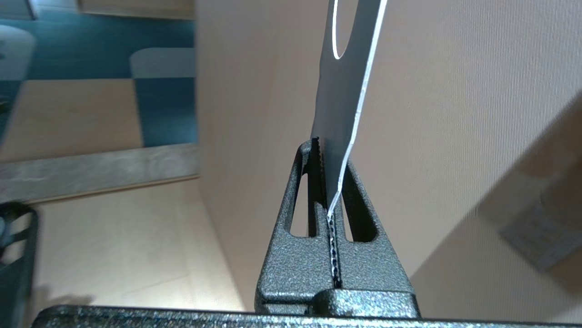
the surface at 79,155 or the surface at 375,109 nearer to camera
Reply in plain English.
The surface at 375,109 is closer to the camera.
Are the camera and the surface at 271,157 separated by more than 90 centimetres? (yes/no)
no
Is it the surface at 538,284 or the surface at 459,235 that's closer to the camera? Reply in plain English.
The surface at 538,284 is in front.
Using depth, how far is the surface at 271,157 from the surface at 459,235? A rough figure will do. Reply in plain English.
Approximately 36 centimetres.
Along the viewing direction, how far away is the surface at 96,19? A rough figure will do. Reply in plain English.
Roughly 230 centimetres from the viewpoint.
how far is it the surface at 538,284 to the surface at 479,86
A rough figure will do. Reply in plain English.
Looks like 14 centimetres.
